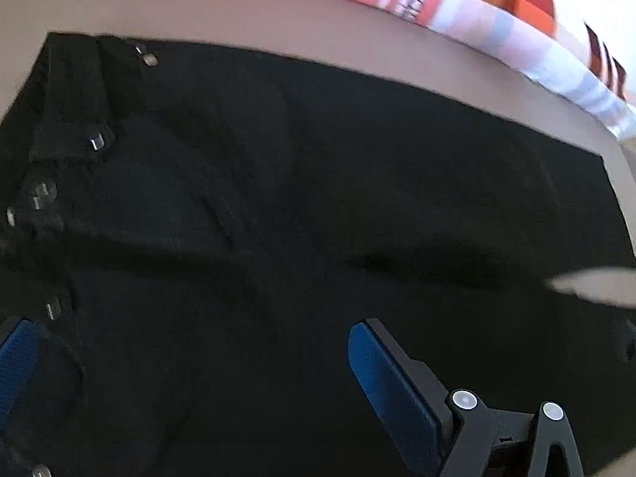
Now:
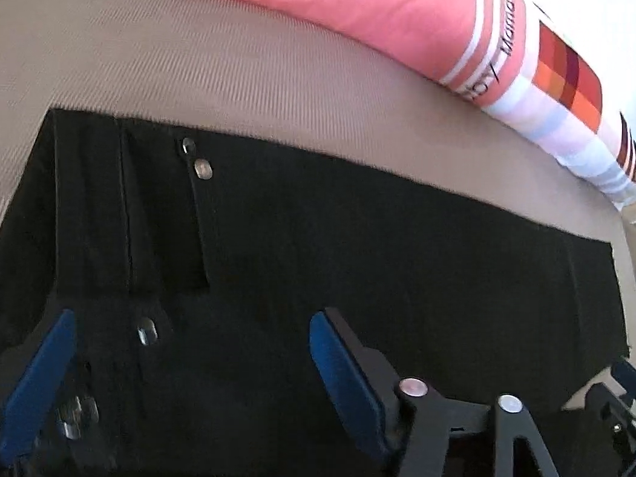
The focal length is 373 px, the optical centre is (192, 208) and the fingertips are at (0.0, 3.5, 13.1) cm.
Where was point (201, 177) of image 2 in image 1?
[148, 64]
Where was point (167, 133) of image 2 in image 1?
[127, 42]
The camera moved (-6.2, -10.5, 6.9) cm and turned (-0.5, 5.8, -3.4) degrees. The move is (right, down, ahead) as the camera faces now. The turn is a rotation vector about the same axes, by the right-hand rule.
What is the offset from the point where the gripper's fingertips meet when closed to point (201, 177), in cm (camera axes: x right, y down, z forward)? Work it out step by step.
In image 1: (148, 64)
Lens distortion: too large to triangulate
Depth ≈ 21.2 cm
Right of the camera = (x - centre x) × depth / focal length = (201 - 192) × 21.2 / 373 = 0.5 cm
Down from the camera = (y - centre y) × depth / focal length = (177 - 208) × 21.2 / 373 = -1.8 cm
From the fingertips = (right, down, depth) - fingertips = (0.5, -1.8, 21.2) - (0.0, 3.5, 13.1) = (0.5, -5.3, 8.1) cm
Between the fingers? no
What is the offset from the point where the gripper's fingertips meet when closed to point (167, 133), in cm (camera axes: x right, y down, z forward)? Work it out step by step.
In image 1: (127, 42)
Lens distortion: too large to triangulate
Depth ≈ 21.9 cm
Right of the camera = (x - centre x) × depth / focal length = (167 - 192) × 21.9 / 373 = -1.5 cm
Down from the camera = (y - centre y) × depth / focal length = (133 - 208) × 21.9 / 373 = -4.4 cm
From the fingertips = (right, down, depth) - fingertips = (-1.5, -4.4, 21.9) - (0.0, 3.5, 13.1) = (-1.5, -7.9, 8.8) cm
Between the fingers? no
